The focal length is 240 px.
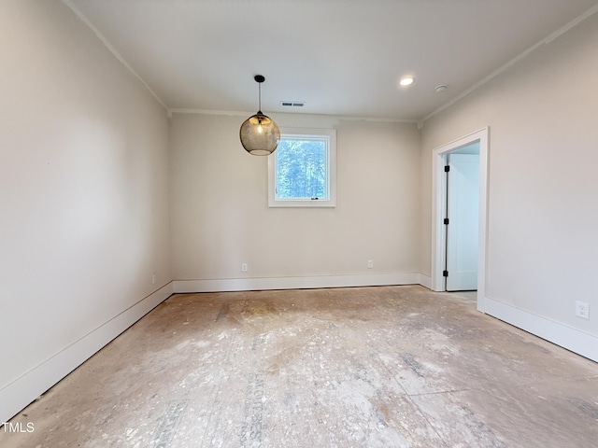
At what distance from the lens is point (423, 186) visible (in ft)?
12.4

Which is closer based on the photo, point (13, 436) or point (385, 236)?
point (13, 436)

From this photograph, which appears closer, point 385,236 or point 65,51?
point 65,51

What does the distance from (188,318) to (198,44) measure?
269cm

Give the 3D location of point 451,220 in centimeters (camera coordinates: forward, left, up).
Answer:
(343, -220, 5)

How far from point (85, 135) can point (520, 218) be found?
12.8ft

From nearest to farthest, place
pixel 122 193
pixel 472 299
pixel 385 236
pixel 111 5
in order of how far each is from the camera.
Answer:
pixel 111 5
pixel 122 193
pixel 472 299
pixel 385 236

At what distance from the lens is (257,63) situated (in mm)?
2355

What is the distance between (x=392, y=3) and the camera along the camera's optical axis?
1.70 m

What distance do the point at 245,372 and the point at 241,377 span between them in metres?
0.05

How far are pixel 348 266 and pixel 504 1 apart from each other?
10.3ft

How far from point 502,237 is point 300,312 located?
2298mm

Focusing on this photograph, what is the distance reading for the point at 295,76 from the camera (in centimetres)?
257

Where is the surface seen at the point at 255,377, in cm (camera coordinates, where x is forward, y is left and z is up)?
(161, 29, -104)

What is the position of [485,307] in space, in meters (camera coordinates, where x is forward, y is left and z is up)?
(2.67, -2.09, -0.94)

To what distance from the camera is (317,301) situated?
123 inches

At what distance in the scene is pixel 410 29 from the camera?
1939mm

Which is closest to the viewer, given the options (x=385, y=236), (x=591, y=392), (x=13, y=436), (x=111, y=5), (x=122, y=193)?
(x=13, y=436)

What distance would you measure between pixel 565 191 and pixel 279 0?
269 cm

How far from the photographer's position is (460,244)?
346cm

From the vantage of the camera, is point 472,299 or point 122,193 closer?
point 122,193

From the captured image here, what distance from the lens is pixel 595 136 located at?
1783mm

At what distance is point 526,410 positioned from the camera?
4.33 feet
